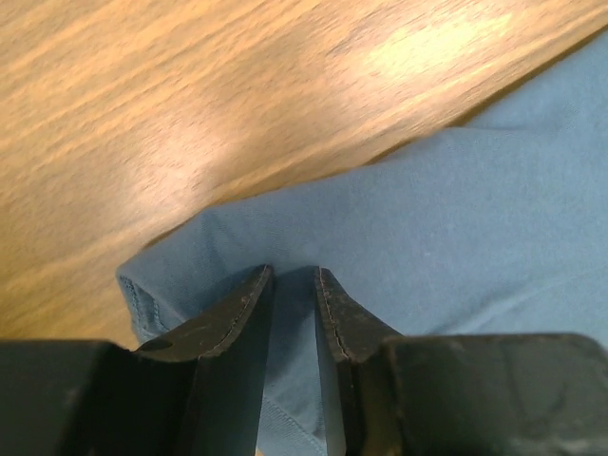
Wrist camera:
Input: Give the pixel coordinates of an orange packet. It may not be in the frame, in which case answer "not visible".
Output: not visible
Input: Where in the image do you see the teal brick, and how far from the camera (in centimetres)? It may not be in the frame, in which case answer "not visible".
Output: not visible
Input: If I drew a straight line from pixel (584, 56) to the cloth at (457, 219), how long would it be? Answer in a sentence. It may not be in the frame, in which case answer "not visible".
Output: The cloth at (457, 219) lies at a distance from pixel (584, 56) of about 7.7 centimetres.
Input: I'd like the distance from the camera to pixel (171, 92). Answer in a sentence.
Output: From the look of it, pixel (171, 92) is 12.9 centimetres from the camera.
